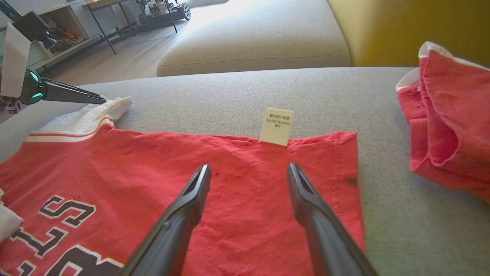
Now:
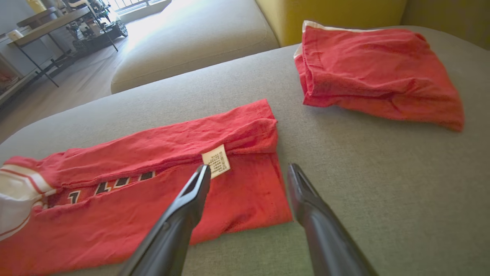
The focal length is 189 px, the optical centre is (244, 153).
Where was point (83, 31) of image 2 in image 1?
[151, 7]
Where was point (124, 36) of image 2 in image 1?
[186, 20]
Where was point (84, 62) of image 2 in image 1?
[144, 36]
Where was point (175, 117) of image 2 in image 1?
[213, 130]
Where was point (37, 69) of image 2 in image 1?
[101, 33]
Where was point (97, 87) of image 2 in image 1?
[149, 63]
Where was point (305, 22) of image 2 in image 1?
[428, 44]
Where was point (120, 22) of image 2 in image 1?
[185, 5]
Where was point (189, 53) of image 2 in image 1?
[247, 50]
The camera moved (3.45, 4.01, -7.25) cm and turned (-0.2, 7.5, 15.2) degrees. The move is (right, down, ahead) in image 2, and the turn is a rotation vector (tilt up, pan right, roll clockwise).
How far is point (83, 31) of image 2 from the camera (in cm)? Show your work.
In image 1: (151, 7)
Lens distortion: too large to triangulate
Estimated depth ≈ 231.3 cm
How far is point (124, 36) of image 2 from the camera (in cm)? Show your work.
In image 1: (186, 20)
Lens distortion: small
With the camera's turn undone = (186, 20) rotated by (0.2, -7.5, -15.2) degrees = (122, 35)
Disparity in x = 122 - 124 = -2 px, too small to triangulate
Estimated depth ≈ 244.1 cm
